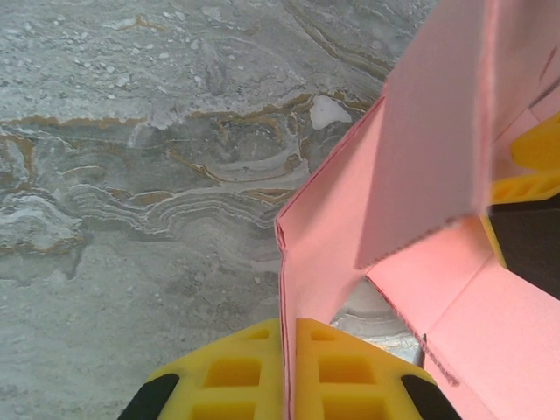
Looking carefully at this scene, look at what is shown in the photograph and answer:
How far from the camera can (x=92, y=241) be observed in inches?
5.38

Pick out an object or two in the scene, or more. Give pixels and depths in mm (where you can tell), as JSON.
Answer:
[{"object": "grey veined bench", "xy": [132, 174], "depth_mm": 146}, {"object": "paper box", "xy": [324, 254]}]

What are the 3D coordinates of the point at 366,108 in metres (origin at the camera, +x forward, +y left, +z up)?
(0.179, -0.043, 0.053)

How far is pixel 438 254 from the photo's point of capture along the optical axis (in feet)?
0.516

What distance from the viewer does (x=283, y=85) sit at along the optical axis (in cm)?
17.1

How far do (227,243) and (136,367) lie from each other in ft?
0.193

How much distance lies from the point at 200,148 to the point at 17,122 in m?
0.074

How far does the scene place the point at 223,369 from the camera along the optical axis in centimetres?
7.0

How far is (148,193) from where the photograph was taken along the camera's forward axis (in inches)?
5.72

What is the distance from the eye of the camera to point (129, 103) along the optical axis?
0.152 meters

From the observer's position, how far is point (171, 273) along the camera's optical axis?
0.141m

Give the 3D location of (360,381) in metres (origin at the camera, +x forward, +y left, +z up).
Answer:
(0.070, -0.016, -0.035)

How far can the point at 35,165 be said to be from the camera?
0.452 feet

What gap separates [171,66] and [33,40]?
2.29 inches

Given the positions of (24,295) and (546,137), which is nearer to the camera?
(24,295)

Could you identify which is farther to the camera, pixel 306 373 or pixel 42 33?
pixel 42 33

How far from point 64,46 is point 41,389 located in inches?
5.53

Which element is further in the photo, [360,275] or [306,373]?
[360,275]
